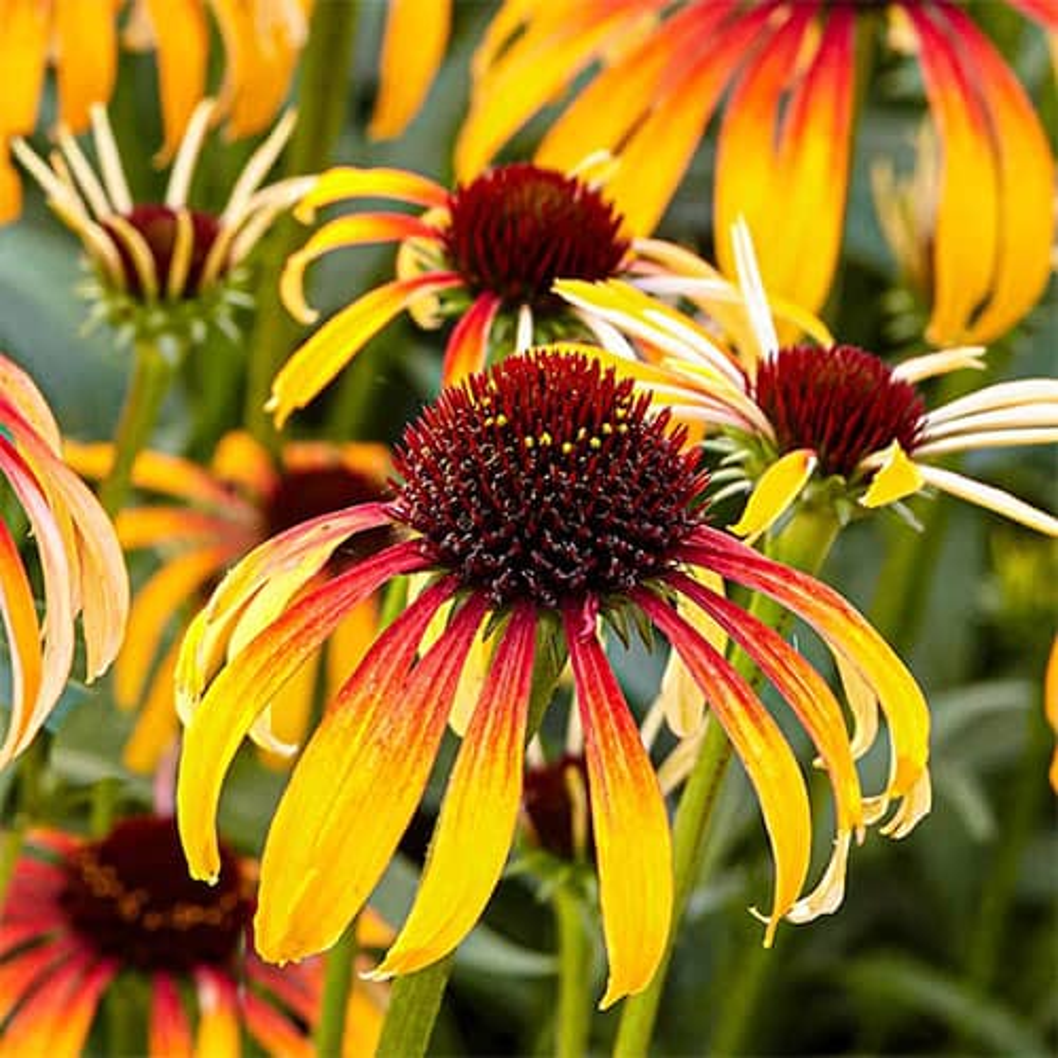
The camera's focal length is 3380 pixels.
Q: How far back from the lens is the dark maroon disc floret seen at (549, 481) (centimetres)?
A: Roughly 37.7 centimetres.
Q: How wide do my fingers need to spread to hold the dark maroon disc floret seen at (549, 481) (centimetres)?
A: That'd be about 3.4 centimetres.
Q: Please estimate the real-world length of the drooping petal seen at (623, 817), taking its longest visible dimension. Use centimetres.
A: It's about 3.8 centimetres long.
Q: What gripper opening do I need for the flower head seen at (515, 576) (centimetres)?
A: Close to 7.1 centimetres.
